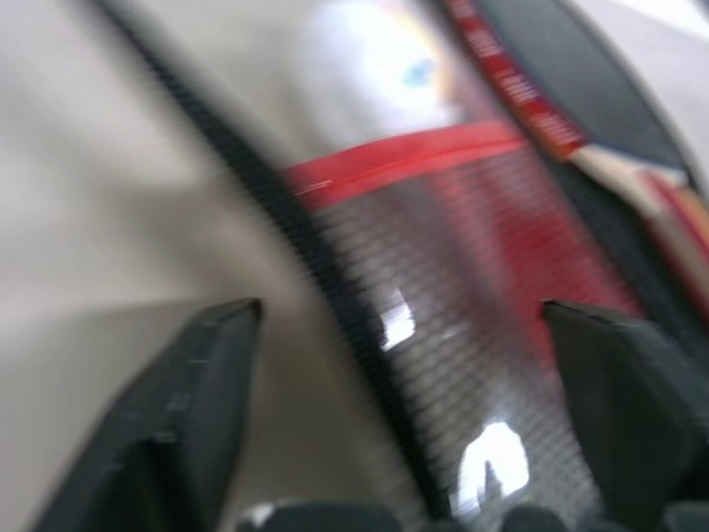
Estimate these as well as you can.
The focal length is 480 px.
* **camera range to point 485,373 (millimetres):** 108
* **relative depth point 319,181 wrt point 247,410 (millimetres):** 22
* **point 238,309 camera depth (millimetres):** 91
